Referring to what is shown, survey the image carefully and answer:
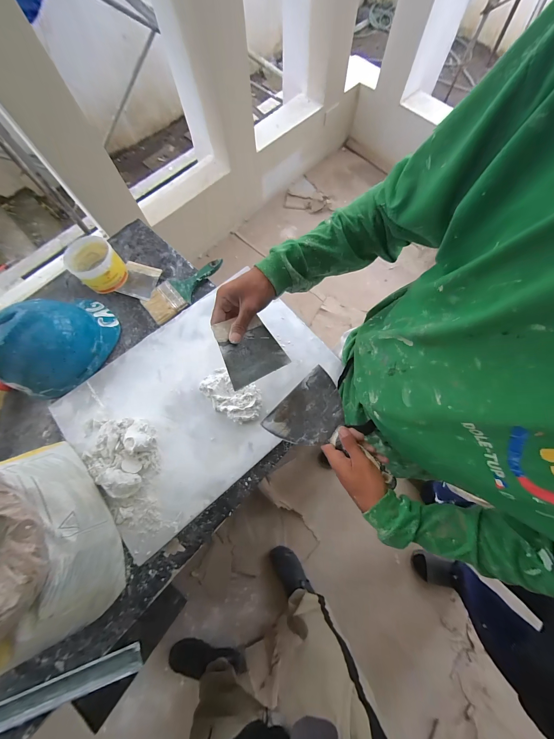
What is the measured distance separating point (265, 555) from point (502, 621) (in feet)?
2.75

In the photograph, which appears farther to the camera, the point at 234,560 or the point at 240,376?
the point at 234,560

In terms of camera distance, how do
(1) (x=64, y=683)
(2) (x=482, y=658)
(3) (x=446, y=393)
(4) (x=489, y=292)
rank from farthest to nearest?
1. (2) (x=482, y=658)
2. (1) (x=64, y=683)
3. (3) (x=446, y=393)
4. (4) (x=489, y=292)

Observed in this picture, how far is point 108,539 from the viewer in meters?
0.48

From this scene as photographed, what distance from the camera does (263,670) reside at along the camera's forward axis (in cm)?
104.9

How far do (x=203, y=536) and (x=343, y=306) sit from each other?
1315mm

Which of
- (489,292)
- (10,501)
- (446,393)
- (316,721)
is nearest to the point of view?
(489,292)

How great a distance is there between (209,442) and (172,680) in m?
1.25

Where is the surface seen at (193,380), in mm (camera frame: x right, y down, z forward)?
(-199, 27, 611)

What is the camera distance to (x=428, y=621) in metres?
1.12

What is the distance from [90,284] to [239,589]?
53.05 inches

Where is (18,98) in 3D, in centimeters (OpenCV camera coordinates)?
(-77.7, -81.6, 77.5)

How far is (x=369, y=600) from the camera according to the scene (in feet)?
3.73

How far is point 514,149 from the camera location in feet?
0.60

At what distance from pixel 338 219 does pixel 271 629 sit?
1526 mm

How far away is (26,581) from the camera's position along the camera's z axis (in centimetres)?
31.8

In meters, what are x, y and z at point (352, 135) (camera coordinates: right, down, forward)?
(0.545, -1.687, 1.858)

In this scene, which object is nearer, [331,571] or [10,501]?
[10,501]

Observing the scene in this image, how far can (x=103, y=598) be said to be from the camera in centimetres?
45.5

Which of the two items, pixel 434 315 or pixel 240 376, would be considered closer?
pixel 434 315

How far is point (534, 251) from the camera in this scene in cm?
17.8

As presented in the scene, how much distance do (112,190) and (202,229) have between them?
515 millimetres

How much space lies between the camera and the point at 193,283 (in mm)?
687
